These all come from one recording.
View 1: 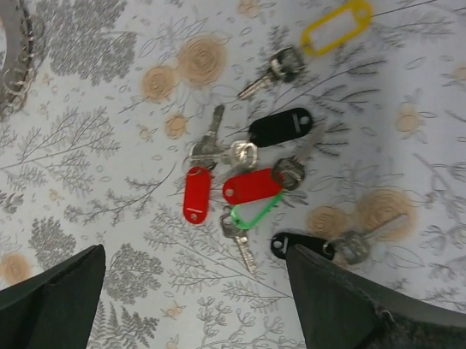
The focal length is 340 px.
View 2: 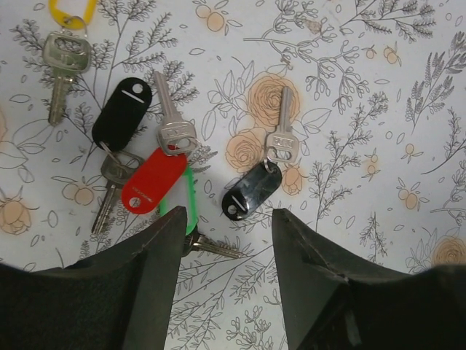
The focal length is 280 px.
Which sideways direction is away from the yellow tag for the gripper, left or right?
right
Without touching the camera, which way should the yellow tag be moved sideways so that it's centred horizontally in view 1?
left
